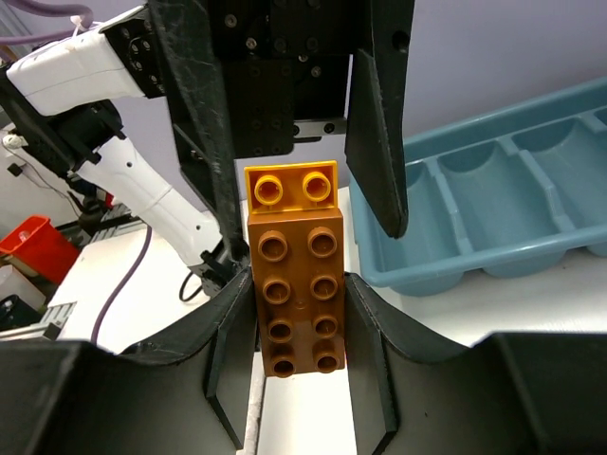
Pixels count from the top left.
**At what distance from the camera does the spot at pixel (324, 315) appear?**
Approximately 12.7 centimetres.

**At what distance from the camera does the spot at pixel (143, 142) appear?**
Approximately 76.9 centimetres.

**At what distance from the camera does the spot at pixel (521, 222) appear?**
Approximately 53.1 centimetres.

